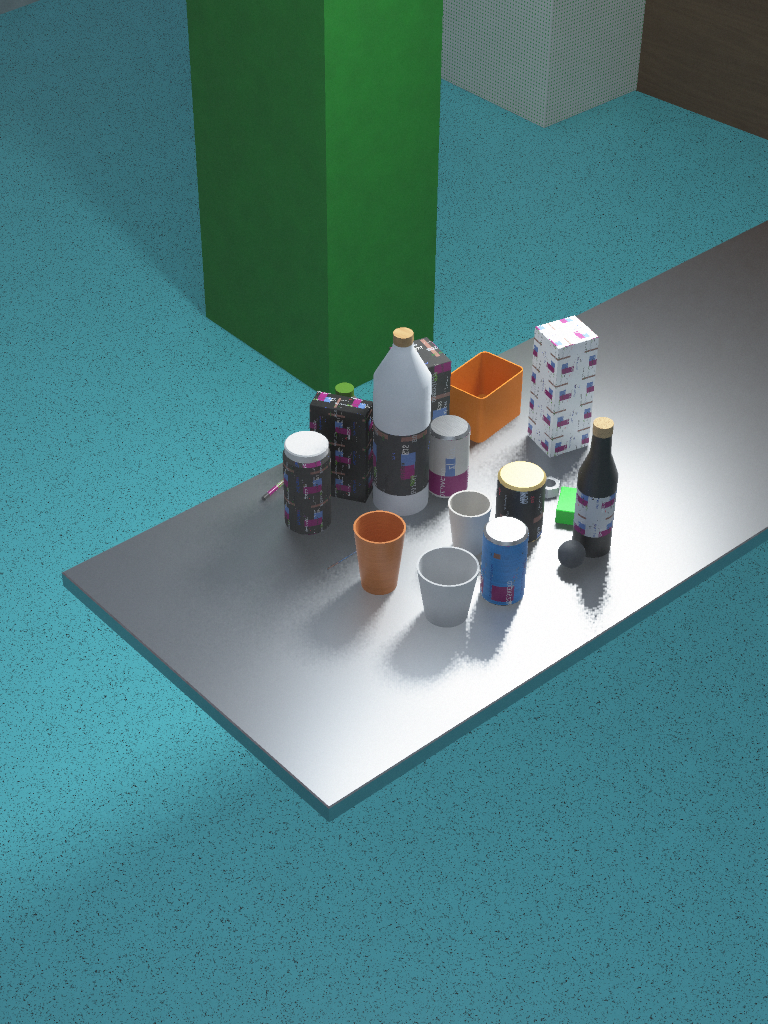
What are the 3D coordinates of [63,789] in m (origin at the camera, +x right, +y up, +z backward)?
(-0.597, -0.517, -3.348)

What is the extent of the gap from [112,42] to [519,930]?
3846 mm

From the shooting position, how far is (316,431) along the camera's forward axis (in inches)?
109.57

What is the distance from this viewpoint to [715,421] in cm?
302.4

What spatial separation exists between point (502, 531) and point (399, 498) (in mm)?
254

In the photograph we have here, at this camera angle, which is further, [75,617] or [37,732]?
[75,617]

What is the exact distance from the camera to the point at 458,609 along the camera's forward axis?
2.588 m

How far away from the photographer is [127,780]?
3.367 metres

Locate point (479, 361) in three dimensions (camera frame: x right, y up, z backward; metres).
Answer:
(0.161, 0.254, -3.029)

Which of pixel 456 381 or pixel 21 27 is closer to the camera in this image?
pixel 456 381

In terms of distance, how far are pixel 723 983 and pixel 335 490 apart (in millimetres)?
1062

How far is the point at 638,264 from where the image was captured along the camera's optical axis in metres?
4.869

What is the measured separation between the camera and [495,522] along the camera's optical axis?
102.74 inches

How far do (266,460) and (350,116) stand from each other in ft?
2.639

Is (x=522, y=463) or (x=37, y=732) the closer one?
(x=522, y=463)

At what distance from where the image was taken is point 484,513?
2.687 metres

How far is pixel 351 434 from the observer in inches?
108.89
